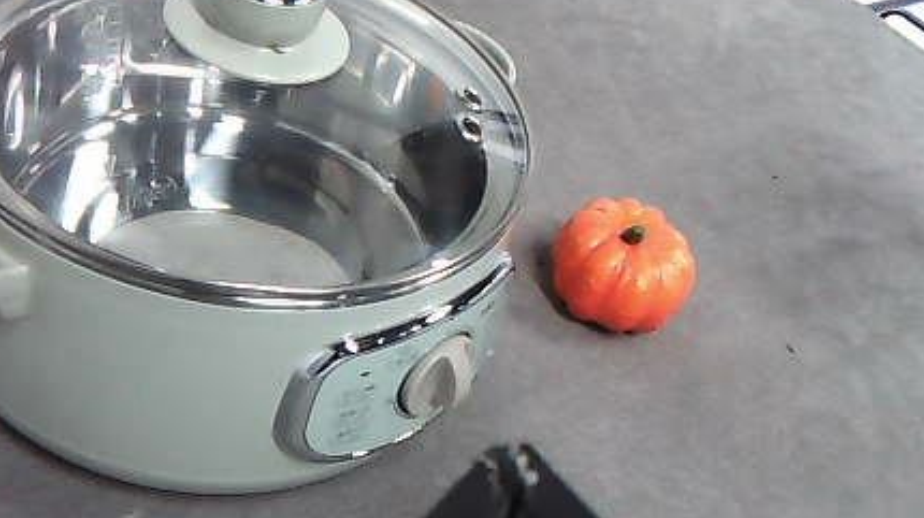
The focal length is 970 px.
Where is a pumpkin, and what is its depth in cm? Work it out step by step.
Position in the image: (624, 265)
Opposite edges: (551, 265), (695, 265)
Apparent size = 695 − 551 = 144 px
True size ≈ 8.3 cm
Distance from the camera = focal length × true size / apparent size = 970 × 8.3 / 144 = 55.9 cm
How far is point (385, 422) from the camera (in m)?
0.402
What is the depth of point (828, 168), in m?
0.775
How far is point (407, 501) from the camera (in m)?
0.457
